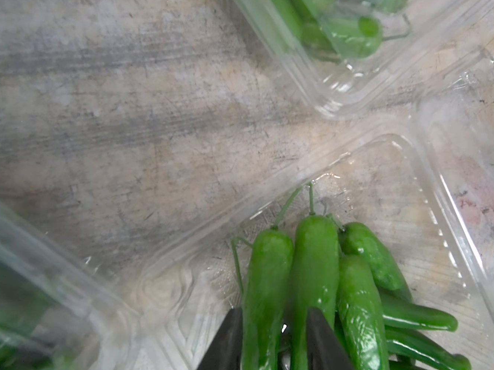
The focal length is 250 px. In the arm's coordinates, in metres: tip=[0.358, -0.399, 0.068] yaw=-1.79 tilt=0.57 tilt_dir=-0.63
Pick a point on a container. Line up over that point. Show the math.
Container: pixel (379, 174)
Spot straight below the gripper: (274, 320)
Gap right in the image ≈ 0.084 m
Gap up in the image ≈ 0.060 m
Image right, in the arm's axes = (cos(yaw), sin(yaw)) = (cos(-1.79), sin(-1.79)) = (-0.217, -0.976)
Image up, in the arm's axes = (-sin(yaw), cos(yaw)) = (0.976, -0.217)
Move = gap right × image right + gap up × image up = 0.084 × (-0.217, -0.976) + 0.060 × (0.976, -0.217) = (0.040, -0.095) m
Target = tip + move = (0.358, -0.399) + (0.040, -0.095) = (0.398, -0.494) m
Distance to move = √(0.040² + (-0.095)²) = 0.103 m
Already lined up (within 0.02 m)? 0.103 ≥ 0.02, so no
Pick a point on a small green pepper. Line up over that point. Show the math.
Small green pepper: pixel (409, 343)
Spot straight below the gripper: (274, 320)
Gap right in the image ≈ 0.076 m
Gap up in the image ≈ -0.026 m
Image right, in the arm's axes = (cos(yaw), sin(yaw)) = (cos(-1.79), sin(-1.79)) = (-0.217, -0.976)
Image up, in the arm's axes = (-sin(yaw), cos(yaw)) = (0.976, -0.217)
Move = gap right × image right + gap up × image up = 0.076 × (-0.217, -0.976) + (-0.026) × (0.976, -0.217) = (-0.042, -0.069) m
Target = tip + move = (0.358, -0.399) + (-0.042, -0.069) = (0.316, -0.468) m
Distance to move = √((-0.042)² + (-0.069)²) = 0.081 m
Already lined up (within 0.02 m)? 0.081 ≥ 0.02, so no
